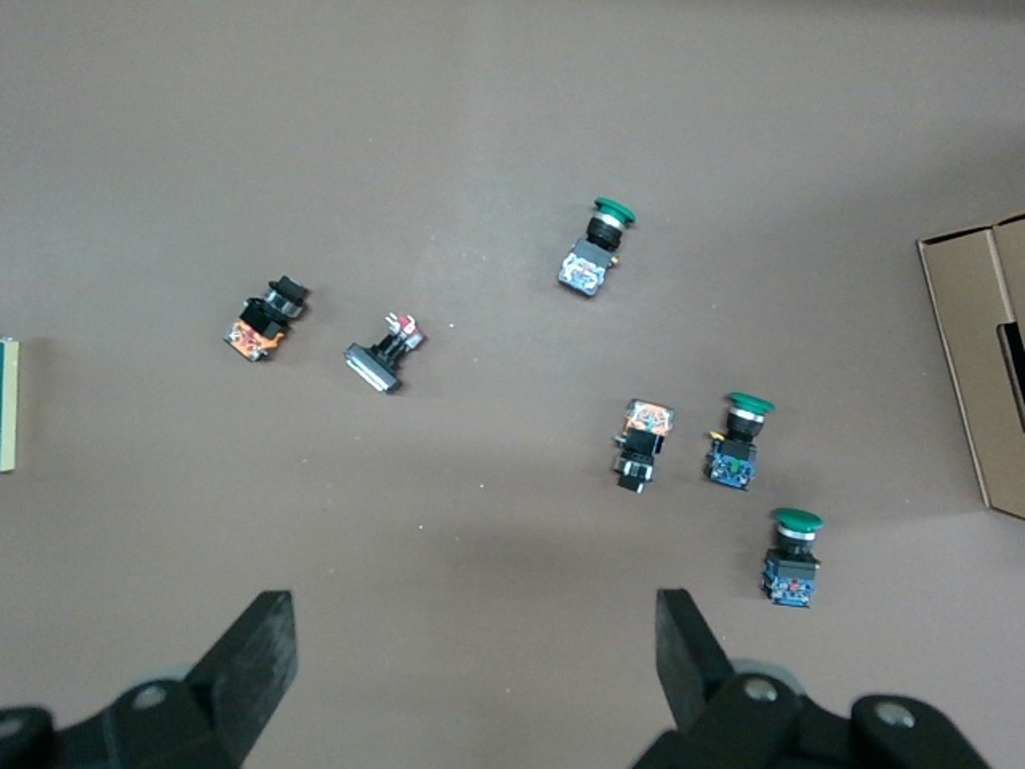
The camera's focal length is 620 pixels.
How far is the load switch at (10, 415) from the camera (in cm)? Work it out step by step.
Real size ≈ 12.3 cm
Edge pixels: (10, 338), (10, 471)
Size in the image = 471 − 338 = 133 px
Distance = focal length × real size ÷ size in the image = 620 × 12.3 ÷ 133 = 57.3 cm
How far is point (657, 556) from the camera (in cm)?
55.0
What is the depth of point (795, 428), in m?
0.54
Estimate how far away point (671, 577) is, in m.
0.55
